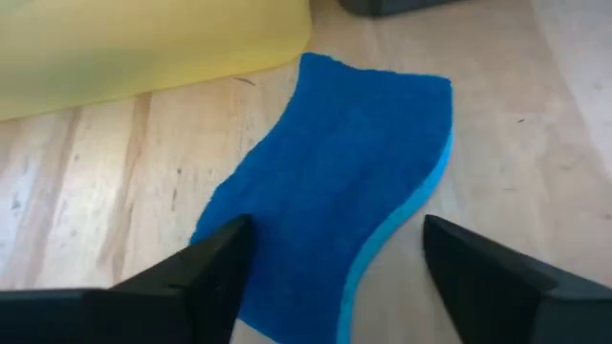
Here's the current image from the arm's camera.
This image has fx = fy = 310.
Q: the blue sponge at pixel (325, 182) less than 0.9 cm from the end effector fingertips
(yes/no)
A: No.
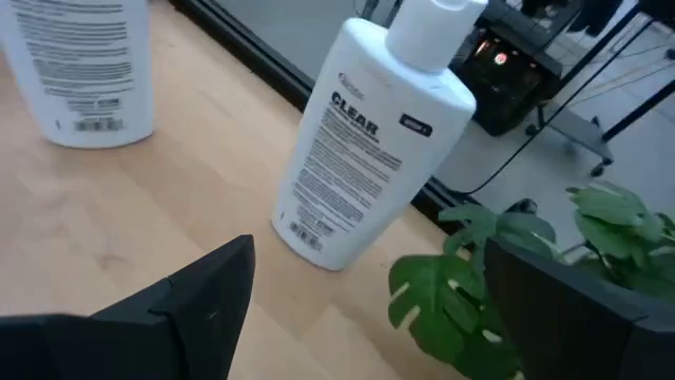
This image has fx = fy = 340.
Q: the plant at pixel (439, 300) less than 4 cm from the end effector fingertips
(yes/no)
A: No.
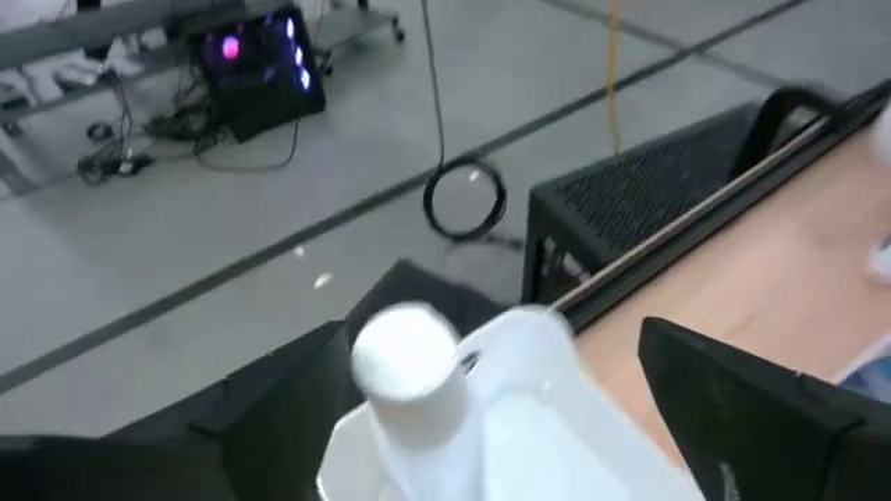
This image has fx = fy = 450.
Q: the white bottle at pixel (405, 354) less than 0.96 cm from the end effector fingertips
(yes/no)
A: No.
